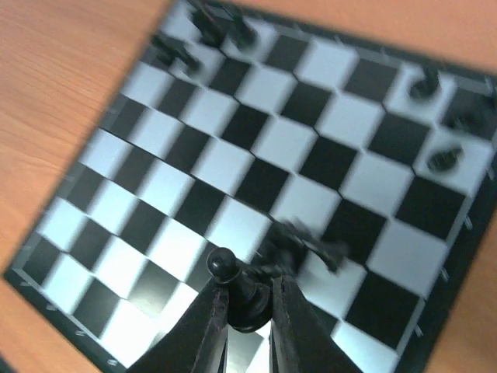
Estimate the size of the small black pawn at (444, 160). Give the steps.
Physical span ≈ 2.0 cm
Endpoints: (427, 165), (462, 155)
Span in pixels = √((462 - 427)² + (165 - 155)²) = 36 px
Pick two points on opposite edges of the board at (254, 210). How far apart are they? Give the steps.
Physical span ≈ 27.9 cm
Endpoints: (74, 161), (466, 268)
Span in pixels = √((466 - 74)² + (268 - 161)²) = 406 px
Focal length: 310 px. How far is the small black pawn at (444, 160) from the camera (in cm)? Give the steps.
Depth = focal length × physical span / span in pixels = 310 × 2.0 / 36 = 17.2 cm
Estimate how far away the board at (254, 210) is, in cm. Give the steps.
Depth = focal length × physical span / span in pixels = 310 × 27.9 / 406 = 21.3 cm
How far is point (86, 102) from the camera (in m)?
0.28
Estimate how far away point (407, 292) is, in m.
0.17
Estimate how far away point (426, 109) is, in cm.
18.5
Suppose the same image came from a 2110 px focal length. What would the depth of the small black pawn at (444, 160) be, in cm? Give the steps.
Depth = focal length × physical span / span in pixels = 2110 × 2.0 / 36 = 117.2 cm
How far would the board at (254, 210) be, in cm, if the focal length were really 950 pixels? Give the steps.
Depth = focal length × physical span / span in pixels = 950 × 27.9 / 406 = 65.3 cm
